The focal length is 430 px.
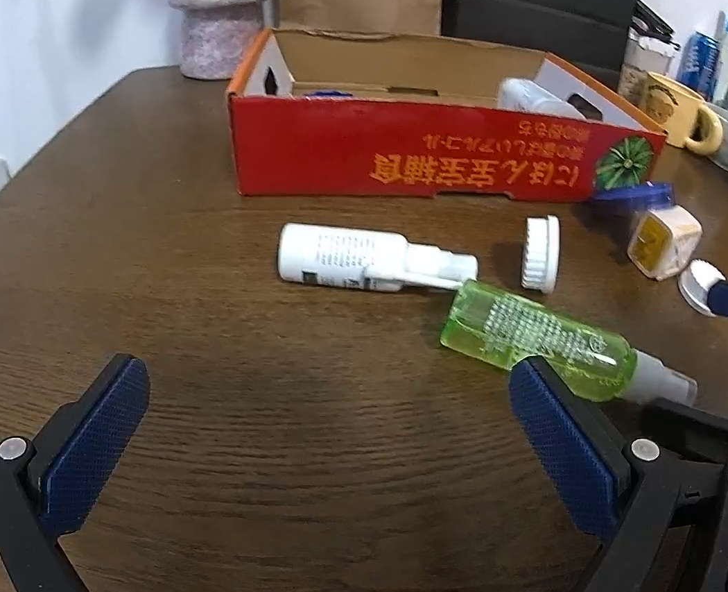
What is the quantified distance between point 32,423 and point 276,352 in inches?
4.58

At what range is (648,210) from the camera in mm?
230

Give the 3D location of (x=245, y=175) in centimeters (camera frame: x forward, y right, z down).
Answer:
(25.3, -7.4, -7.5)

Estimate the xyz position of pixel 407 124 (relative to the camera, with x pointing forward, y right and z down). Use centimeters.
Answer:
(23.6, 2.7, -10.0)

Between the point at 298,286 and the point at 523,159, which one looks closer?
the point at 298,286

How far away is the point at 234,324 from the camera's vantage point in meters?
0.193

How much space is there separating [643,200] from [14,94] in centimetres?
86.2

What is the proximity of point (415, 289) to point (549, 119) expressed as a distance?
0.470 ft

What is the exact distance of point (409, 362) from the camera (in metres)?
0.187

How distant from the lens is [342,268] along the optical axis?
0.199 m

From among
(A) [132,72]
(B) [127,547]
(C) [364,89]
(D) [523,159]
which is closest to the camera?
(B) [127,547]

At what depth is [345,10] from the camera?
42.5cm

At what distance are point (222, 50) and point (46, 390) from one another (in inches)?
16.46

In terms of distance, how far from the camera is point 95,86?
1.662ft

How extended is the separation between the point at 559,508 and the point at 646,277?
0.177 m

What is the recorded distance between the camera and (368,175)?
0.261 meters

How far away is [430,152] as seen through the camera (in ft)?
0.828

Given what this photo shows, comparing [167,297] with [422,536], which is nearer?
[422,536]

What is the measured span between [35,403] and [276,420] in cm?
11.1

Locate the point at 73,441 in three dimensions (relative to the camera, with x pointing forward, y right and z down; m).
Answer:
(0.065, -0.054, 0.030)

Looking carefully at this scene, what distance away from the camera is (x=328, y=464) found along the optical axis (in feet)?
0.494

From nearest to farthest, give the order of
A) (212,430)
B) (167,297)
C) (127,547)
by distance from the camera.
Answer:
1. (127,547)
2. (212,430)
3. (167,297)

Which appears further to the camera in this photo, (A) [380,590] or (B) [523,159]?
(B) [523,159]
